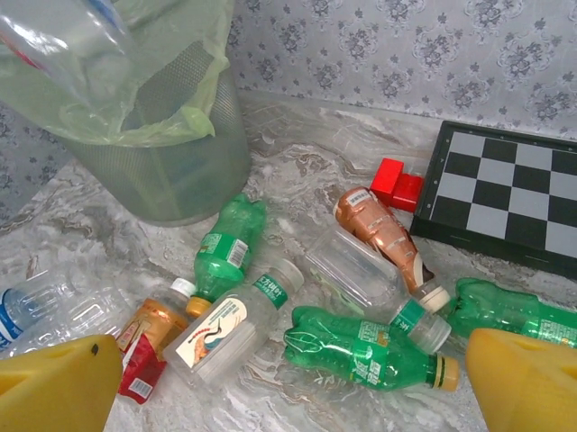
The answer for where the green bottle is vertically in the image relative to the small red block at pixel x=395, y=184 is down.
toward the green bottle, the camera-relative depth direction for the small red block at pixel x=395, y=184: closer
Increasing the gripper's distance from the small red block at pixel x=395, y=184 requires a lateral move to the left.
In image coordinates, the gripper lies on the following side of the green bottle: left.
